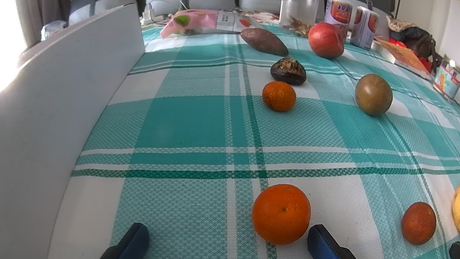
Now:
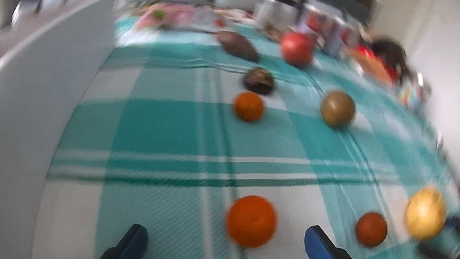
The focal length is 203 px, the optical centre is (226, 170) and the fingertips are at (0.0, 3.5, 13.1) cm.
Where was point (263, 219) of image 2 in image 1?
[293, 210]
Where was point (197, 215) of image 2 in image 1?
[221, 209]
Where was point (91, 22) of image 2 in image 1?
[114, 30]
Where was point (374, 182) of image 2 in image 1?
[418, 171]
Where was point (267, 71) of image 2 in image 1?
[296, 61]
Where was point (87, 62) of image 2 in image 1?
[114, 67]
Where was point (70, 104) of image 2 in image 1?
[98, 106]
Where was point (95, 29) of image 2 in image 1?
[119, 36]
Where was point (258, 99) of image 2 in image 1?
[288, 88]
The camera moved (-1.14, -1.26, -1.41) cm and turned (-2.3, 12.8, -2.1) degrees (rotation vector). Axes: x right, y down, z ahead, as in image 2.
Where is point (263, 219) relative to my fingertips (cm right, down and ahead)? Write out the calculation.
Match in image 1: (293, 210)
Lens distortion: too large to triangulate
Estimated depth ≈ 11.8 cm
Right of the camera ≈ 2.2 cm
Down from the camera ≈ 3.0 cm
From the fingertips = (right, down, depth) - fingertips = (2.2, 3.0, 11.8) - (0.0, 3.5, 13.1) = (2.2, -0.5, -1.3) cm
If I closed now, would that point be between the fingertips? maybe
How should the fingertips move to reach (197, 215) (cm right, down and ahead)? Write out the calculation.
Match in image 1: (221, 209)
Lens distortion: small
Corrected for the turn = (221, 209) rotated by (2.3, -12.8, 2.1) degrees = (173, 201)
Disparity in x = 173 - 197 = -24 px
Pixels from centre = 173 - 226 = -53 px
Depth = (focal length * move right - pixels from centre * move ahead) / disparity = (203 * (-1.14) - (-53) * (-1.41)) / (-24) = (-231.42 - 74.73) / (-24) = -306.15 / (-24) = 12.8 cm
Right of the camera = (x - centre x) * depth / focal length = (197 - 226) * 12.8 / 203 = -1.8 cm
Down from the camera = (y - centre y) * depth / focal length = (215 - 170) * 12.8 / 203 = 2.8 cm
From the fingertips = (right, down, depth) - fingertips = (-1.8, 2.8, 12.8) - (0.0, 3.5, 13.1) = (-1.8, -0.7, -0.3) cm
If I closed now, would that point be between the fingertips? yes
